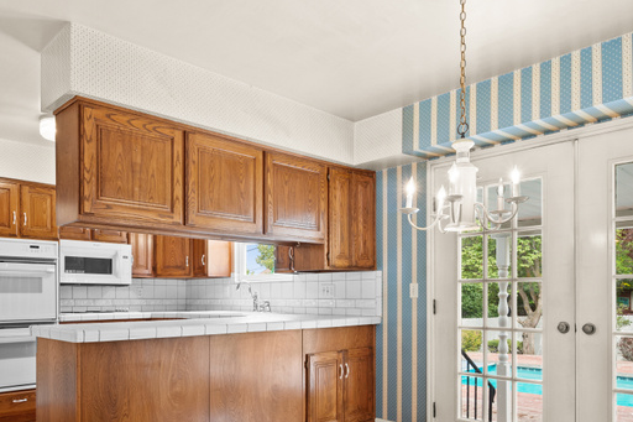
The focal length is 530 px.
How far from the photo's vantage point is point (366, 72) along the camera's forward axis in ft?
12.0

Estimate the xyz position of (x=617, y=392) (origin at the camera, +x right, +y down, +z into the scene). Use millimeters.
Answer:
(1762, 1096, 3280)

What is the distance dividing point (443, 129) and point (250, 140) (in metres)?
1.38

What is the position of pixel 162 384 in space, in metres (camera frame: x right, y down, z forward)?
(-0.89, 1.00, 2.91)

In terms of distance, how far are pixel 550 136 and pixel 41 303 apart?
14.4 ft

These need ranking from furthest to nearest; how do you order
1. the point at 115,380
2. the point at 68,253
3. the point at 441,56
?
the point at 68,253 → the point at 441,56 → the point at 115,380

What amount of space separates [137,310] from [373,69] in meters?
3.79

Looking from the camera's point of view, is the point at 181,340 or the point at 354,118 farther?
the point at 354,118

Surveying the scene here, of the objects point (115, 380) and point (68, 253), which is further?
point (68, 253)

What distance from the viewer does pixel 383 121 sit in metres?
4.42

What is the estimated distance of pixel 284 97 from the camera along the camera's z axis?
4.05m

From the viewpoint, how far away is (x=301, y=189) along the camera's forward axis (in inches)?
166

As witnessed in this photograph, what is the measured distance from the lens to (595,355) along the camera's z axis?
3395mm

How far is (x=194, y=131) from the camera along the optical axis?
349cm

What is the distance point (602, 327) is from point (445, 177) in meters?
1.50

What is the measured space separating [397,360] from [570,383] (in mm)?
1285

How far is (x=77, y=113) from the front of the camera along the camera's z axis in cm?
294

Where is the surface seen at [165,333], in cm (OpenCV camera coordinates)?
(-87, 70, 292)

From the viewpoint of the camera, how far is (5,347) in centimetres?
434

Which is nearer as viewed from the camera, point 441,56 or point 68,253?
point 441,56

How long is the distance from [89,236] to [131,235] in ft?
1.51

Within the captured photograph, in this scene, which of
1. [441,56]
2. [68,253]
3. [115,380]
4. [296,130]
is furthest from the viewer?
[68,253]

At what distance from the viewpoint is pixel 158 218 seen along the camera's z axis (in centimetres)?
322
